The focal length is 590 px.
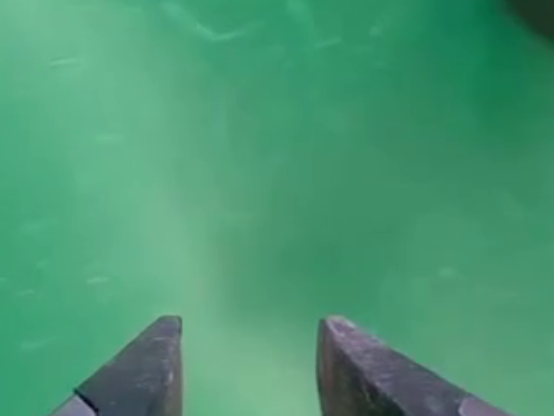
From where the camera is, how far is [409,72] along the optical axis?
297mm

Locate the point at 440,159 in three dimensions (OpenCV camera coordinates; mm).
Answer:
(76, -22, 293)

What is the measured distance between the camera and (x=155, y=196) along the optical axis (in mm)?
299

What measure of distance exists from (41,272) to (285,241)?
12.9 centimetres

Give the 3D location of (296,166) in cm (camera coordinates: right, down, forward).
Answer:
(0.8, -2.0, 29.7)

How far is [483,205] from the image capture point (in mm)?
291

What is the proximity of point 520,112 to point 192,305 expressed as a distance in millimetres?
180

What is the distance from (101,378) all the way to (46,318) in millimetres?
244

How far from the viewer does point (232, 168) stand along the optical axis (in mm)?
298

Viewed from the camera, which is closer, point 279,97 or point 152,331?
point 152,331

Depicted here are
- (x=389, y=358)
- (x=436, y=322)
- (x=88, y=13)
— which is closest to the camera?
(x=389, y=358)

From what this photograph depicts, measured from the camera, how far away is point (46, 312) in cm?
29.7

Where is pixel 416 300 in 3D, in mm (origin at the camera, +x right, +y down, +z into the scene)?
(65, 44, 289)

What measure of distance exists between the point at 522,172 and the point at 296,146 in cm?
10.5

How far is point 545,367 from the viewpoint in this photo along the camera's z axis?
0.929 ft

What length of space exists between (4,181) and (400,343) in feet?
0.717

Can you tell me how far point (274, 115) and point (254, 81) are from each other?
0.80 inches

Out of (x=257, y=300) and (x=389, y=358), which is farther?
(x=257, y=300)

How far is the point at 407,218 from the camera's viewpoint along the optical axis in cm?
29.2

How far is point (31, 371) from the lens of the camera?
0.970 ft

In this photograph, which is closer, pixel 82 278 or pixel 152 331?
pixel 152 331

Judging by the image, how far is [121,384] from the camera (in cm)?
7.4

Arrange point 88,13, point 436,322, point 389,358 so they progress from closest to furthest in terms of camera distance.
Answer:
point 389,358 < point 436,322 < point 88,13
